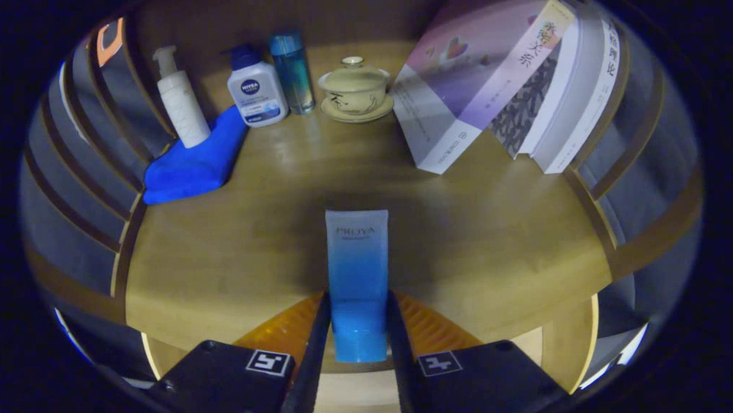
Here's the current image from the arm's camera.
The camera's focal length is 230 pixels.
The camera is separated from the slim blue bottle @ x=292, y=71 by 213 mm.
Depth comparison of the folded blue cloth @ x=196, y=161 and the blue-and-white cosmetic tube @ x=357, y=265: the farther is the folded blue cloth.
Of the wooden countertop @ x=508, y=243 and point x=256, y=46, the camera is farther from point x=256, y=46.
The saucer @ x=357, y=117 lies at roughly 232 mm from the camera.
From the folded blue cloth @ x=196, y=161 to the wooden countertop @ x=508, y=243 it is 314 mm.
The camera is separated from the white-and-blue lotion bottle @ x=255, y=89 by 207 mm.
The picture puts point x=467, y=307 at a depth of 127 mm.
